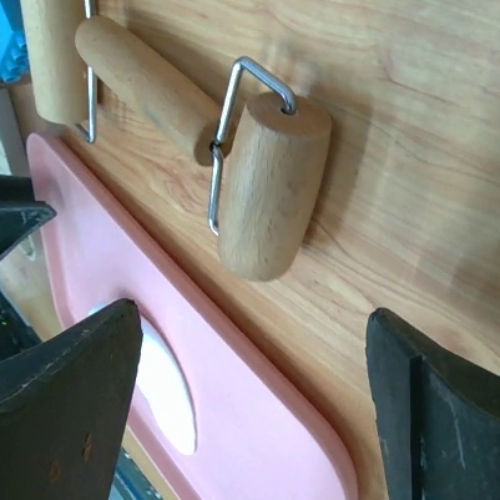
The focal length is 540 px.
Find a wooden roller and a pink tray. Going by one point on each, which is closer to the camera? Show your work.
Wooden roller: pixel (136, 72), depth ≈ 20.3 cm
Pink tray: pixel (264, 480), depth ≈ 30.2 cm
Comparison: 20.3 < 30.2
Closer to the camera: wooden roller
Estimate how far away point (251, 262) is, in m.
0.180
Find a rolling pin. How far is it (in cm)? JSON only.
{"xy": [276, 165], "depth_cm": 15.6}
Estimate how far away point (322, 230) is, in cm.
18.7
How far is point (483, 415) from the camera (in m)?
0.070
